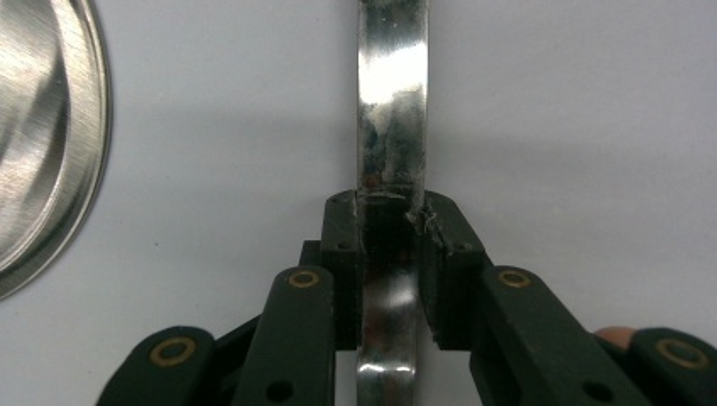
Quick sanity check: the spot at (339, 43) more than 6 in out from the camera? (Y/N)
N.
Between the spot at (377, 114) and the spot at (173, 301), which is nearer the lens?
spot at (377, 114)
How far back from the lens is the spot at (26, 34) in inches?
4.0
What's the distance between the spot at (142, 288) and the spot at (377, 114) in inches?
3.6
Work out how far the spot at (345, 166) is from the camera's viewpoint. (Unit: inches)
4.2
